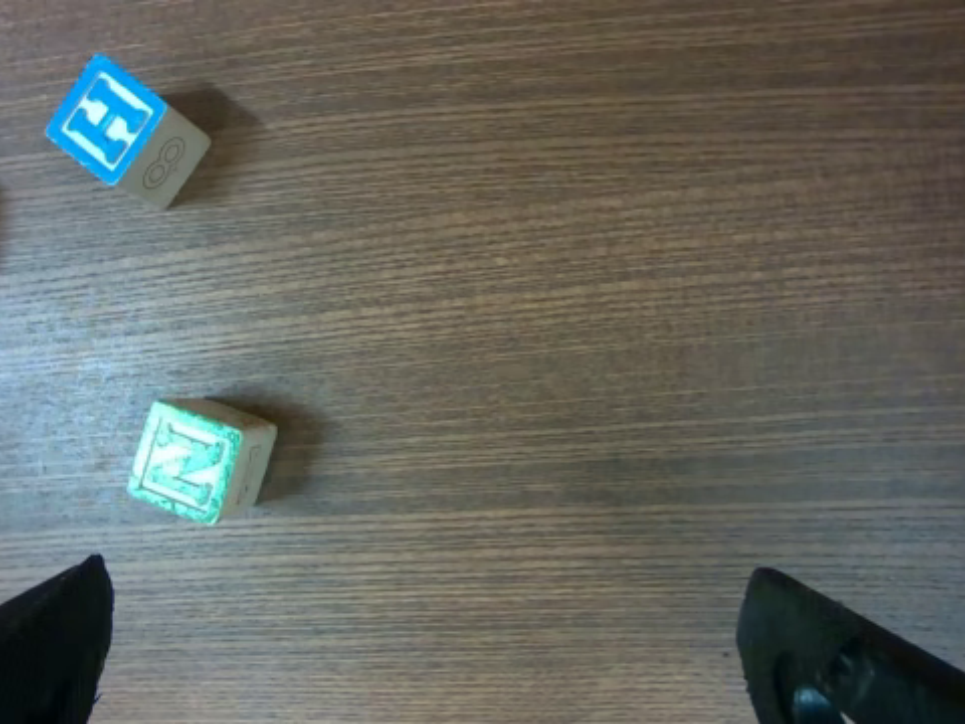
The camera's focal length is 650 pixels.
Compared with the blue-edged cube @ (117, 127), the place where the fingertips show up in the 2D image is lower.
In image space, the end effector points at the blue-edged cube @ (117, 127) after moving up.
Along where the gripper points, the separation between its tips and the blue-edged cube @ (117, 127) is 13.0 centimeters.
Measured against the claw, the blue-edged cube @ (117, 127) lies left.
